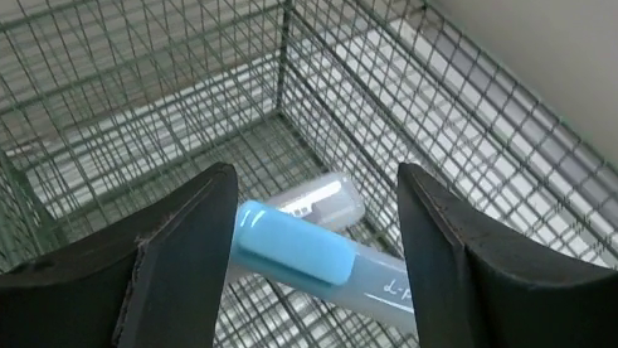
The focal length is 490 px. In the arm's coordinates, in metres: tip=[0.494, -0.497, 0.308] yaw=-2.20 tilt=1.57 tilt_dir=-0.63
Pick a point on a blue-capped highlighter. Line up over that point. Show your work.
Blue-capped highlighter: at (276, 243)
Where the gripper would land: (303, 226)
Offset right in the image ≈ -0.010 m
Offset up in the image ≈ -0.012 m
Image right, in the arm's axes = (cos(yaw), sin(yaw)) = (cos(-2.20), sin(-2.20)) = (-0.589, -0.808)
Image up, in the arm's axes = (-sin(yaw), cos(yaw)) = (0.808, -0.589)
Move = offset right × image right + offset up × image up = -0.010 × (-0.589, -0.808) + (-0.012) × (0.808, -0.589) = (-0.004, 0.015) m
Target = tip + move = (0.494, -0.497) + (-0.004, 0.015) = (0.490, -0.482) m
Distance to move = √((-0.004)² + 0.015²) = 0.016 m
Lined up before the move (within 0.02 m)? 0.016 < 0.02, so yes
